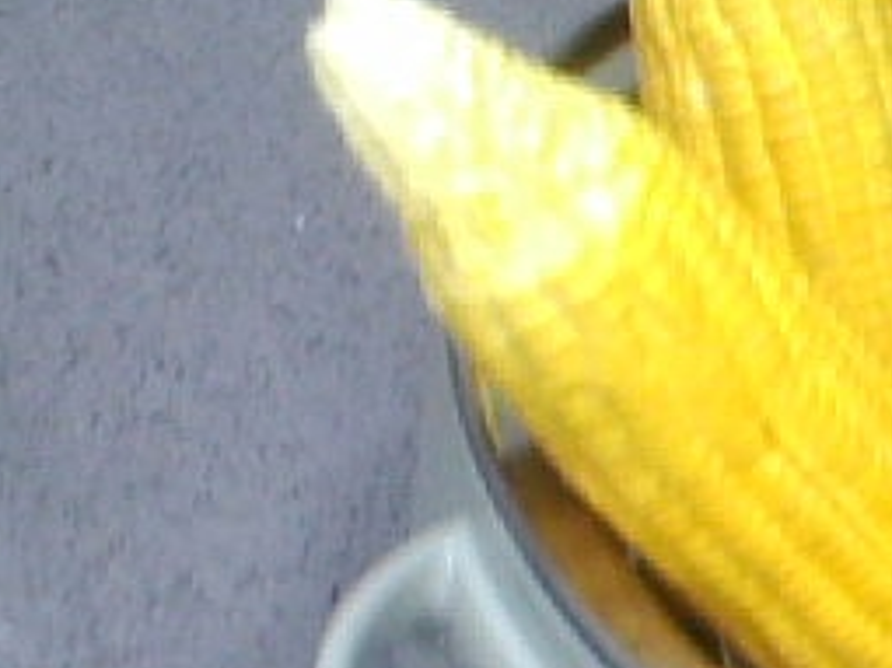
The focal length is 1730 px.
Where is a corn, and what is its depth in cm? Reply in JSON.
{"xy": [673, 361], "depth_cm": 22.7}
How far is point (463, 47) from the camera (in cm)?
21.2
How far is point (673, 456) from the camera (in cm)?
23.5
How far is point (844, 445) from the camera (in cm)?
24.7
